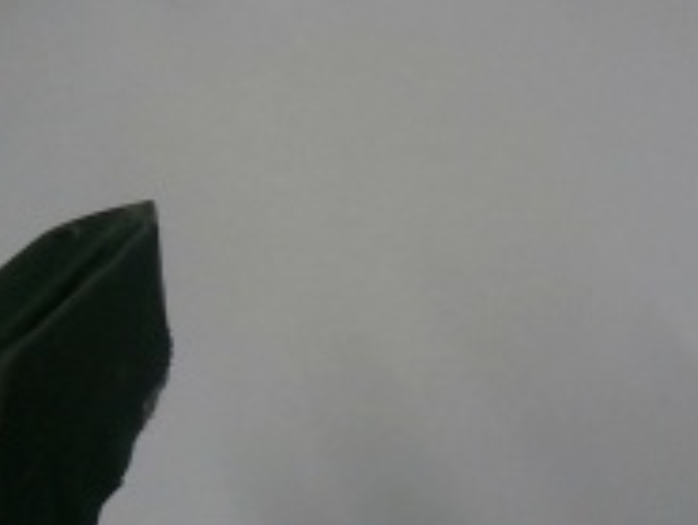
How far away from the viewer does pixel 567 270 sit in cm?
25.3

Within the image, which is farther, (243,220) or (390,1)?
(390,1)

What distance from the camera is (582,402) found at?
22.4 centimetres

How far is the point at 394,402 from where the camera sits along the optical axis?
23.0cm

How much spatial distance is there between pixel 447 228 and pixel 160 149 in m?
0.111

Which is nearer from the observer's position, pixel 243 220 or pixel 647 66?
pixel 243 220

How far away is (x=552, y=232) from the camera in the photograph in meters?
0.263

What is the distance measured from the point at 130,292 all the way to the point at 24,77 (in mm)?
285

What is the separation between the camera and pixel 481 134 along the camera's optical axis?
0.967ft

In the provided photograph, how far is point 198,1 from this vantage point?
0.365 m

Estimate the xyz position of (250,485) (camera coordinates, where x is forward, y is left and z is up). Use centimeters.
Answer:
(21.9, 2.5, -5.7)

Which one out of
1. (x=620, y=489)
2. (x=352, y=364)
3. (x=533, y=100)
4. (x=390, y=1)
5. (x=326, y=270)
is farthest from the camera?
(x=390, y=1)

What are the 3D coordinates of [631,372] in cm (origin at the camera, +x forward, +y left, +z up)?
(22.9, -8.1, -3.1)

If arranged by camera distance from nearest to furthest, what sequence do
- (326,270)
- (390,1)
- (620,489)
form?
(620,489) < (326,270) < (390,1)

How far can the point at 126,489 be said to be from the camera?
222mm

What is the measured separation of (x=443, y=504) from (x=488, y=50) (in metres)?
0.189

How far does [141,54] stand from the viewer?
13.47 inches

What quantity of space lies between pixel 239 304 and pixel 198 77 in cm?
11.6

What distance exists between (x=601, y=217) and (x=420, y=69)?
0.328ft

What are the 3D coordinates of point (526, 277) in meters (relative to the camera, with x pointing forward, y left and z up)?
(0.253, -0.056, -0.004)

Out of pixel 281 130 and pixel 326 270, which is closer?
pixel 326 270

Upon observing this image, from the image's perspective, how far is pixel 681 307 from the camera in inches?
9.46

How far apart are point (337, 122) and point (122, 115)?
83 millimetres
